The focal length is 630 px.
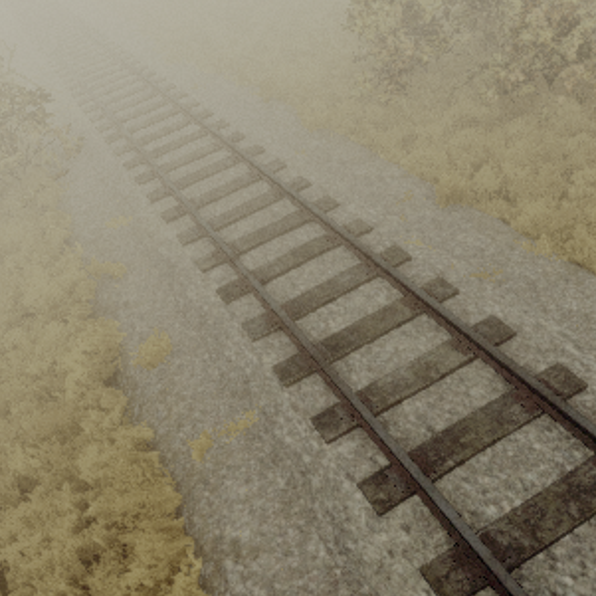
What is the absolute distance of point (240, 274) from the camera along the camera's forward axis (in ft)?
30.9

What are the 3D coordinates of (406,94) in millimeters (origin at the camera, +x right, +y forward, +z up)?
(2349, 13687, 4401)

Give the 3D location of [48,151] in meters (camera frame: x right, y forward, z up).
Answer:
(-6.54, 16.67, 3.84)

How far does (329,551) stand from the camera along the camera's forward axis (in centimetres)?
586

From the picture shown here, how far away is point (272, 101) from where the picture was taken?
15.5m

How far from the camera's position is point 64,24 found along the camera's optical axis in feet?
95.0

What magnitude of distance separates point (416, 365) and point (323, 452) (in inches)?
57.8

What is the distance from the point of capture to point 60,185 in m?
14.7

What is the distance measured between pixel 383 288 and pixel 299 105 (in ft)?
23.7

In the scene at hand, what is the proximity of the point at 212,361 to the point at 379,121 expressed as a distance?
7142 millimetres

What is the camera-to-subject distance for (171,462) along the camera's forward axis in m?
7.33

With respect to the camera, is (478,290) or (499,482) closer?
(499,482)

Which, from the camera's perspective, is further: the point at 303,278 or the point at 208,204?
the point at 208,204

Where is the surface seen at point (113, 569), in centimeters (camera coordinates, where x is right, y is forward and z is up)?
(-203, 696, -298)

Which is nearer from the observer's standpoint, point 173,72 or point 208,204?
point 208,204

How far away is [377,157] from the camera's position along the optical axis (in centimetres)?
1188

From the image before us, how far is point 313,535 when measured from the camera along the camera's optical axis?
19.8 feet

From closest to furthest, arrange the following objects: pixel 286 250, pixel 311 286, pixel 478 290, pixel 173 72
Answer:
pixel 478 290
pixel 311 286
pixel 286 250
pixel 173 72

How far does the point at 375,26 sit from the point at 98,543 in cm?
1060

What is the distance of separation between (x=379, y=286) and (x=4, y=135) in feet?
36.2

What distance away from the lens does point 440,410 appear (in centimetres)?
662

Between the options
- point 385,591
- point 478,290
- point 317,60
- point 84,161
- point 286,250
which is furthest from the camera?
point 317,60

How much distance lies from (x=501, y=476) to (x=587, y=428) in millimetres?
879
